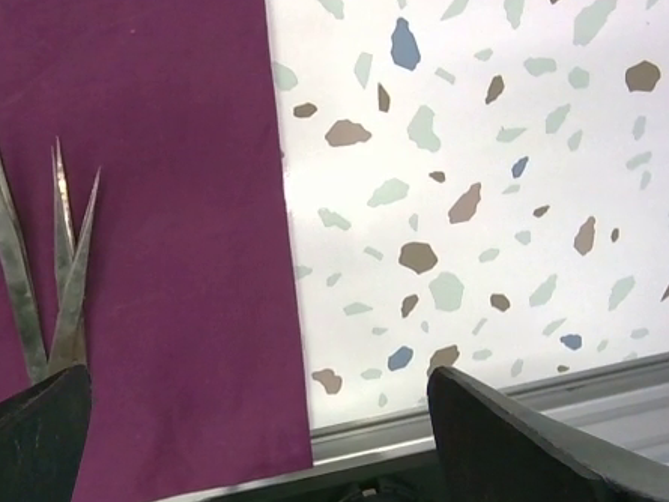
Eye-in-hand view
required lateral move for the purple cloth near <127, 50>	Left
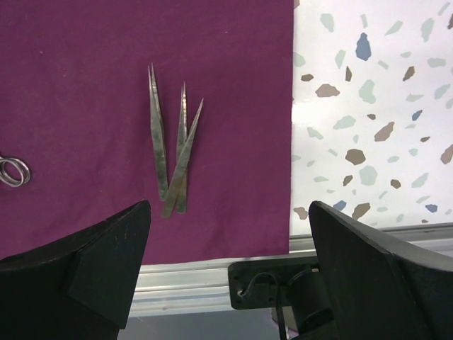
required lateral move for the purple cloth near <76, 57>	Left
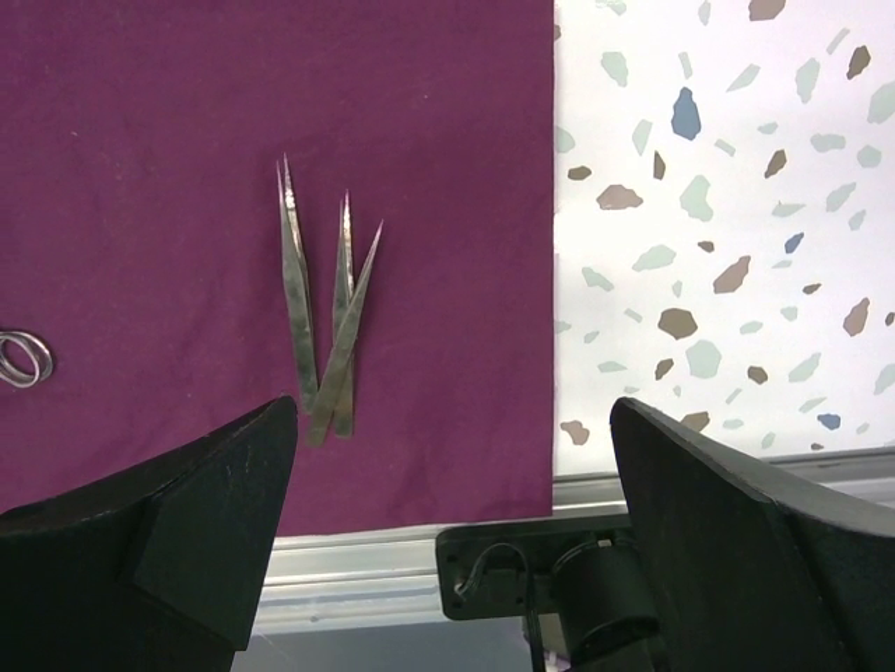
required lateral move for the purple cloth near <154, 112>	Left
